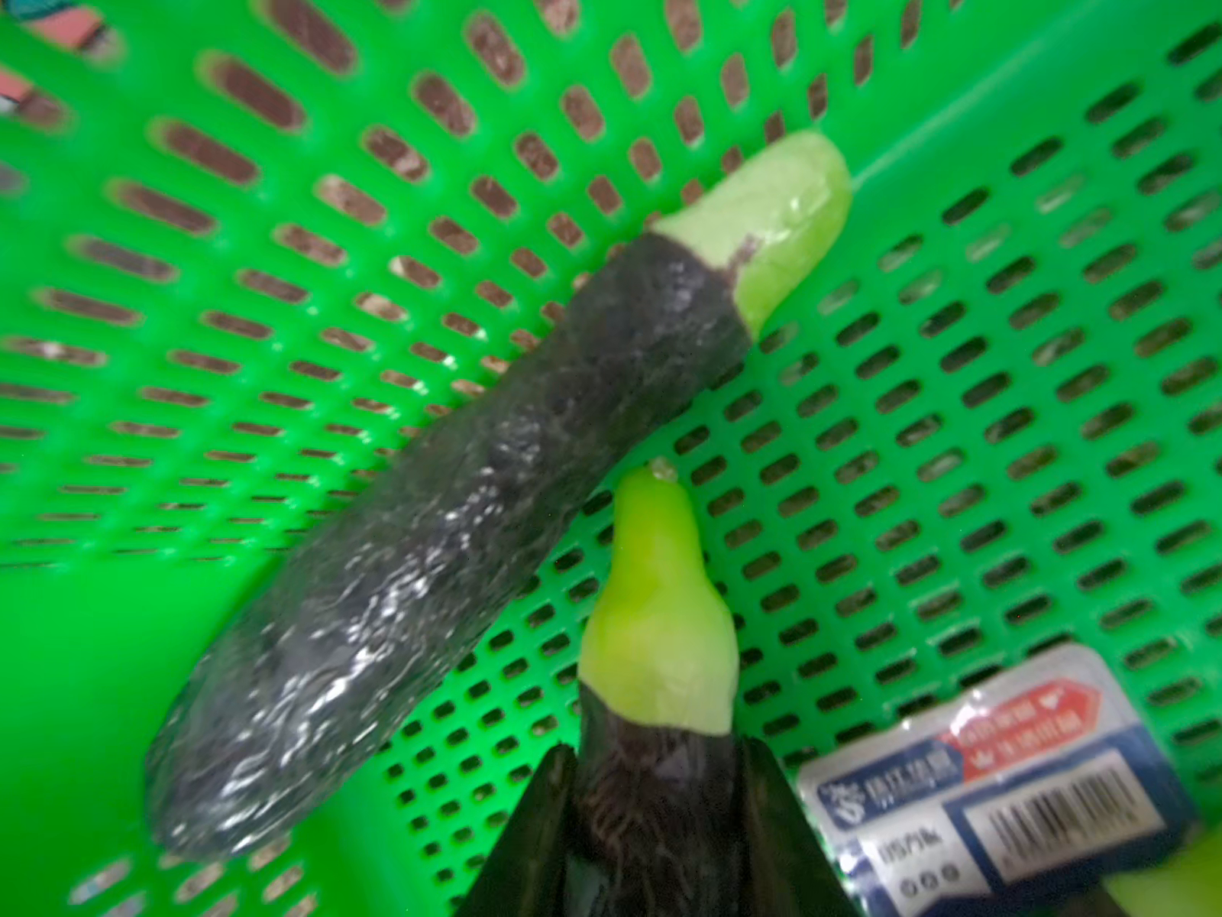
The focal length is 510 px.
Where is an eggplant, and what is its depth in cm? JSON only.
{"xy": [660, 675], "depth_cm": 7.3}
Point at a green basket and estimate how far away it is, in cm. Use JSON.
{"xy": [1113, 237], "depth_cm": 8.2}
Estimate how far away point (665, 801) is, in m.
0.07
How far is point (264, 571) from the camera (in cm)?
10.6
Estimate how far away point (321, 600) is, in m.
0.09
